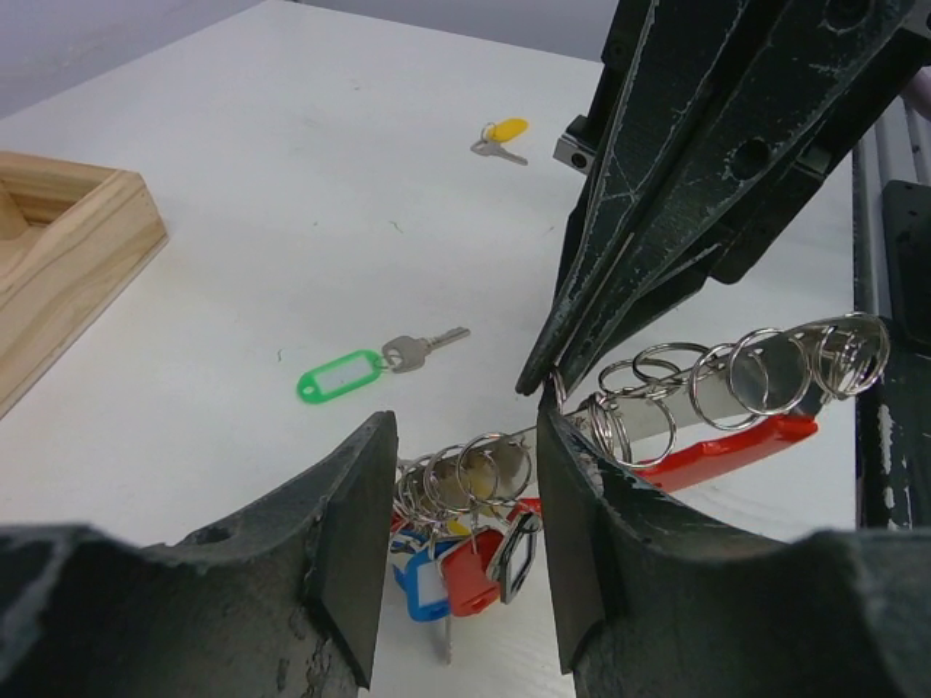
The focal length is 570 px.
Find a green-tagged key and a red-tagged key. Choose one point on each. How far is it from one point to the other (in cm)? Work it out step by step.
Green-tagged key: at (357, 370), depth ≈ 31.6 cm
Red-tagged key: at (473, 592), depth ≈ 17.7 cm
Offset in the image plane ≈ 9.1 cm
Depth offset = 31.6 - 17.7 = 13.9 cm
Straight-line distance = sqrt(offset in the image plane^2 + depth offset^2) = sqrt(9.1^2 + 13.9^2) = 16.6 cm
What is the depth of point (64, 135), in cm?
48.0
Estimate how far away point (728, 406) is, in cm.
13.7
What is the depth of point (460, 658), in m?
0.220
